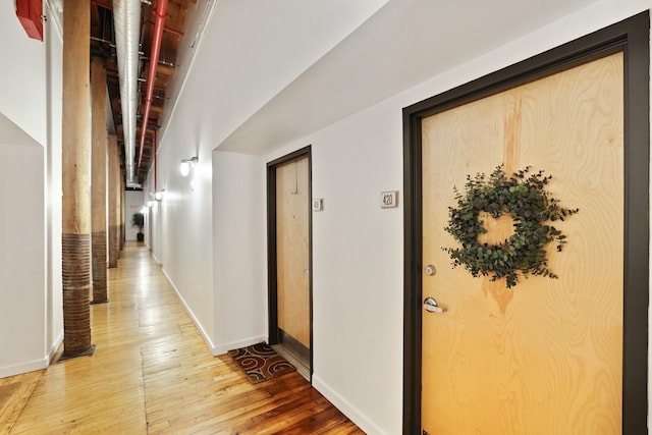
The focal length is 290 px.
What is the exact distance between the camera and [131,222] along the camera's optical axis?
53.8 feet

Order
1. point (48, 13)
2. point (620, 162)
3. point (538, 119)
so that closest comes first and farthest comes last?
point (620, 162) → point (538, 119) → point (48, 13)

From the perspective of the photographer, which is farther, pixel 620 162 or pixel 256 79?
pixel 256 79

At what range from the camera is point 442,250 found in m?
1.60

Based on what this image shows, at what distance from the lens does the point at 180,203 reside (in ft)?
16.5

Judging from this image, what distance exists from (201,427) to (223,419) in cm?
15

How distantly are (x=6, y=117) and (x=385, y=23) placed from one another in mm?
2720

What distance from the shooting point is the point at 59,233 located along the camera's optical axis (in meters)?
3.34

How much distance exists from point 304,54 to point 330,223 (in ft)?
4.10

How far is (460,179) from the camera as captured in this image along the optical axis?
4.97 feet

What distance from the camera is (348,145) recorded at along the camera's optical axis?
2150 mm

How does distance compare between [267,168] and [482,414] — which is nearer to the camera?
[482,414]

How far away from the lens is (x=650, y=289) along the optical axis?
3.00ft

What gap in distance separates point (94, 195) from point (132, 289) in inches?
76.8

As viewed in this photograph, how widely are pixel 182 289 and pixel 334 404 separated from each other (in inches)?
142

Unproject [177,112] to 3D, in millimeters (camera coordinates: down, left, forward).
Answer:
(-1818, 2568, 4984)

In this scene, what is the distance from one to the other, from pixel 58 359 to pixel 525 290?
13.8 ft

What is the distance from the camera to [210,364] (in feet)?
9.51

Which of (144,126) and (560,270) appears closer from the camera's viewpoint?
(560,270)

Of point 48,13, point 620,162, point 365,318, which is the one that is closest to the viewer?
point 620,162

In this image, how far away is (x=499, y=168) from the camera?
53.1 inches

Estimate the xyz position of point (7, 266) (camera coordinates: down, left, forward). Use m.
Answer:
(0.46, 3.00, 2.71)

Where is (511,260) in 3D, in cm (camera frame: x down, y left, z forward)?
(19, -81, 125)
